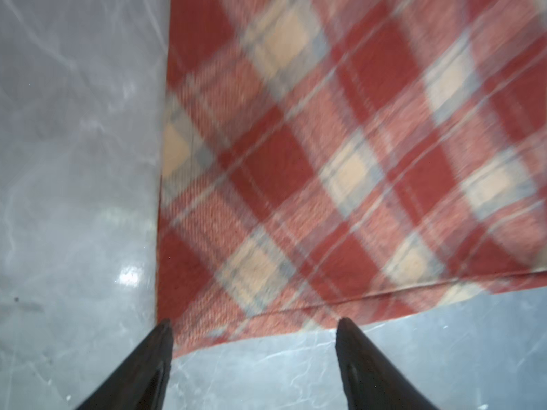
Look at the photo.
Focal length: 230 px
[request] What's the difference between how far the spot at <519, 235> is and how far the spot at <445, 140> is from the camera?
[reply] The range offset of the spot at <519, 235> beyond the spot at <445, 140> is 0.030m.
[request] Depth of the spot at <227, 374> from the viewer?
[reply] The spot at <227, 374> lies at roughly 0.175m from the camera.
[request] the camera and the spot at <219, 297> less than 0.2m apart?
[reply] yes
[request] Distance of the spot at <38, 216> from the lens?
[reply] The spot at <38, 216> is at a depth of 0.121m.
[request] the camera and the spot at <330, 325> less than 0.1m apart?
[reply] no
